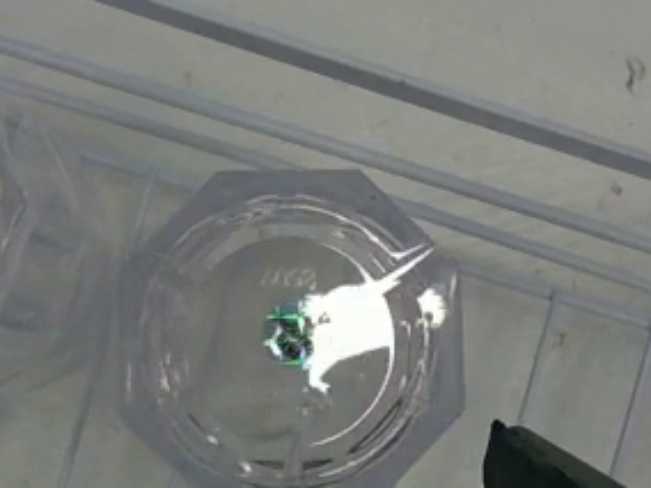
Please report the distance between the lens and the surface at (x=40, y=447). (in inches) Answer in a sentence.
Relative to the camera, the surface at (x=40, y=447) sits at a depth of 10.1 in.

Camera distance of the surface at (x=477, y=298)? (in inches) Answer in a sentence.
Relative to the camera, the surface at (x=477, y=298) sits at a depth of 10.9 in.

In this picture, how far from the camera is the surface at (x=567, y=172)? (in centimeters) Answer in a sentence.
Seen from the camera, the surface at (x=567, y=172) lies at a depth of 28.2 cm.

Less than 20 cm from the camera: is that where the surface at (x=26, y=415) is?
no

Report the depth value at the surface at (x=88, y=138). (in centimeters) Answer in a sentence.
The surface at (x=88, y=138) has a depth from the camera of 26.3 cm.

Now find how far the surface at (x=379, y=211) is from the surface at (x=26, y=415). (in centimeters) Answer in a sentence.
Between the surface at (x=26, y=415) and the surface at (x=379, y=211), the distance is 14.6 cm.

